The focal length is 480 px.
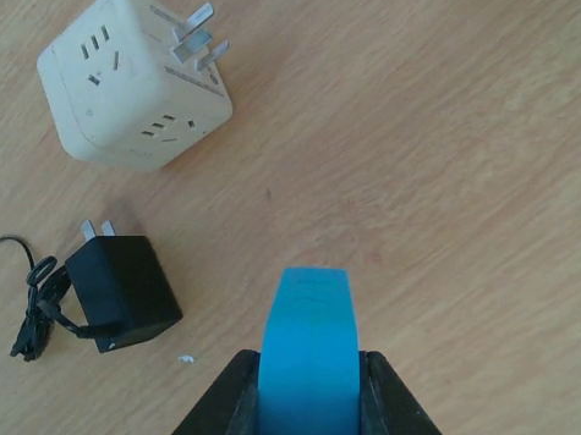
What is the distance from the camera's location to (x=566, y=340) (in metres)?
0.164

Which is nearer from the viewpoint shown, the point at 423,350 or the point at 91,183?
the point at 423,350

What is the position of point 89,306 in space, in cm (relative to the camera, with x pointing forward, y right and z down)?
(22.2, -9.1, 4.0)

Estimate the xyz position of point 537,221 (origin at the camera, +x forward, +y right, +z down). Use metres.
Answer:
(0.169, 0.089, 0.002)

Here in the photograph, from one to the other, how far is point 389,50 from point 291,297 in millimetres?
136

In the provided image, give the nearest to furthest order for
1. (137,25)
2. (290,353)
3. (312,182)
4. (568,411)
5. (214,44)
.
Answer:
(290,353) < (568,411) < (137,25) < (312,182) < (214,44)

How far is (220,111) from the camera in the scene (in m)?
0.219

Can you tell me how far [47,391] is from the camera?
28.6 cm

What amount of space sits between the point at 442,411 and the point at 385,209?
0.081 meters

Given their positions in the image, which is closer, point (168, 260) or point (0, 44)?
point (168, 260)

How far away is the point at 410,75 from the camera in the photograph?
7.56 inches

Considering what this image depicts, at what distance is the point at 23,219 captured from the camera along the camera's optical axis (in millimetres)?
302

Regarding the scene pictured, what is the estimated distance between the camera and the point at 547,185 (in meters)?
0.168

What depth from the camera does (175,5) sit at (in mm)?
251

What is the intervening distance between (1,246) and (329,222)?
227mm

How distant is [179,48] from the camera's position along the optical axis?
0.200m

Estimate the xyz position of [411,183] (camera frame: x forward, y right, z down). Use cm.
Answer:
(19.0, 4.9, -1.4)

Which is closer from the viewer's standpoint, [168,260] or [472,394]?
[472,394]

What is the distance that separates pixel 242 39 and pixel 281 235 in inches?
3.82

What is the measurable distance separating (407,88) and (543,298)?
9.5cm

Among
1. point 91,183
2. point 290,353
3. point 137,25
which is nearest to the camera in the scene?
point 290,353

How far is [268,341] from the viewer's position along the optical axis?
0.273 feet
